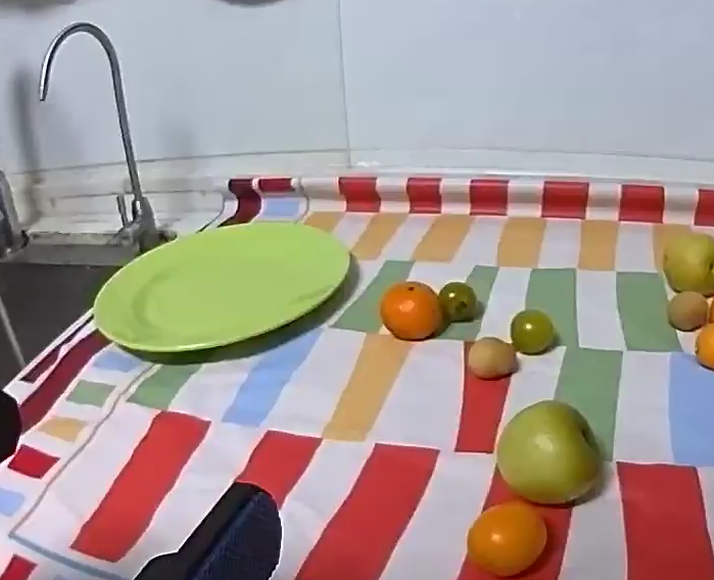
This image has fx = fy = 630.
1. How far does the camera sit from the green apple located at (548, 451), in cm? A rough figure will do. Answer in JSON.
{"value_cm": 27}
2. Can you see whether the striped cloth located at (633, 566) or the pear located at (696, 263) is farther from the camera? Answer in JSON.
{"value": "pear"}
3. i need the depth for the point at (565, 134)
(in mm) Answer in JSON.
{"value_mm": 573}
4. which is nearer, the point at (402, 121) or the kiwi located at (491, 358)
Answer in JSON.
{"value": "kiwi located at (491, 358)"}
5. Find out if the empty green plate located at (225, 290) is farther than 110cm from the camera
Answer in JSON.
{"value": false}
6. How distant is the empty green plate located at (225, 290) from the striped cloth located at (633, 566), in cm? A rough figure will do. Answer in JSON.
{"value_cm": 39}
